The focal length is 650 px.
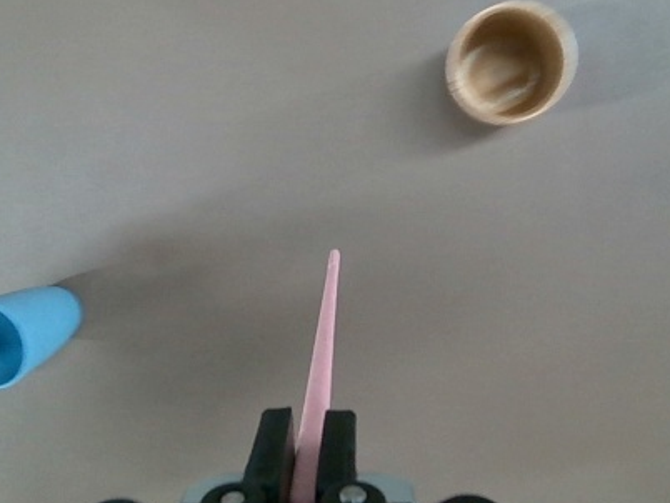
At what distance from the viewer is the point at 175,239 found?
637 millimetres

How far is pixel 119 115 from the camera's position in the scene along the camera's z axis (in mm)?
621

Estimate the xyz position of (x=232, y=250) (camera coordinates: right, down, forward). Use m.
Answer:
(-0.099, -0.002, 0.628)

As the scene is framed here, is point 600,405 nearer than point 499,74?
No

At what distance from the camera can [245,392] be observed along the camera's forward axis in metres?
0.657

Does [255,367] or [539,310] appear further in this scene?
[255,367]

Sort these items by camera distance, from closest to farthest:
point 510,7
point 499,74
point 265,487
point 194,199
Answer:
1. point 265,487
2. point 510,7
3. point 499,74
4. point 194,199

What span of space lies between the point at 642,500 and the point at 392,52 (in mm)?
472

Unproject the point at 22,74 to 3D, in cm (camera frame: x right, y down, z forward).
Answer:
(-30.9, -17.6, 63.1)

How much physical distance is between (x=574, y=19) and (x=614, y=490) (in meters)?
0.430

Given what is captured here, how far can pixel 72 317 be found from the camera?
0.650m

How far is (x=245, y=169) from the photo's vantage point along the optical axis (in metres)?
0.609

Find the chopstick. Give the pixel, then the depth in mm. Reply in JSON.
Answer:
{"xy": [324, 338], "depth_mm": 234}

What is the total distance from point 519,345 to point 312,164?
0.830 ft

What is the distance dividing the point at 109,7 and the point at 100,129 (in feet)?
0.380

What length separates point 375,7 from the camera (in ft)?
1.822

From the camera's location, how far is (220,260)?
2.076 ft

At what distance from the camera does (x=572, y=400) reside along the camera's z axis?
0.596 metres

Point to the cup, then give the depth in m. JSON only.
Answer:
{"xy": [20, 332], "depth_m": 0.563}
